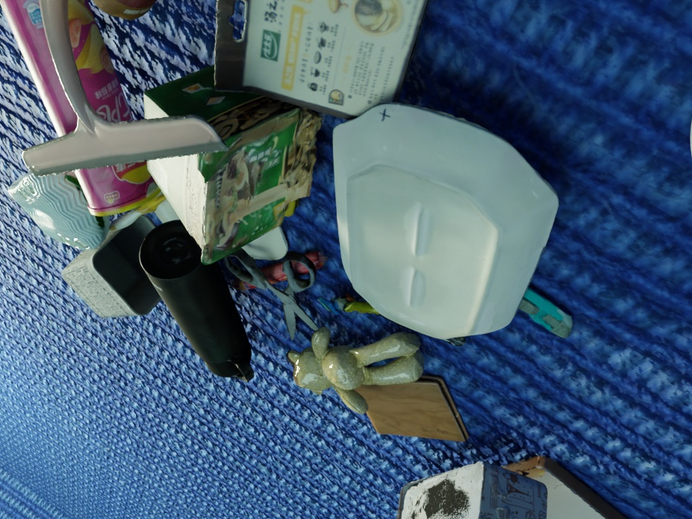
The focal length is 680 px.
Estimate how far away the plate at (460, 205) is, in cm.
52.1
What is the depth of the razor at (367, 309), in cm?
65.2
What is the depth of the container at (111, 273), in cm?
80.8
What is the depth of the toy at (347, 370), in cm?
71.0
